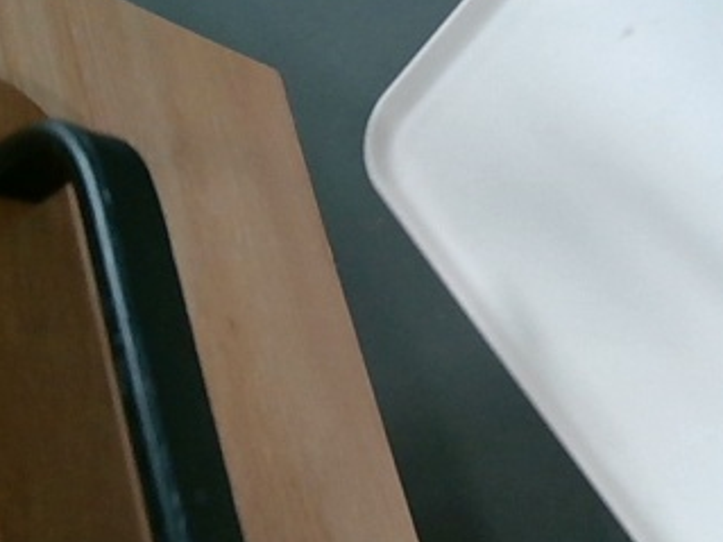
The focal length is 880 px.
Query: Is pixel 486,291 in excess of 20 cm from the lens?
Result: Yes
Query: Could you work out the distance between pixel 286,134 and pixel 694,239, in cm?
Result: 17.8 cm
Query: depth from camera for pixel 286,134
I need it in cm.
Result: 26.5 cm
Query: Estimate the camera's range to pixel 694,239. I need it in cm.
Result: 34.4 cm
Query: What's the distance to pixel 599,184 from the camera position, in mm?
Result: 372 mm
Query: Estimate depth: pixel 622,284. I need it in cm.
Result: 36.3 cm
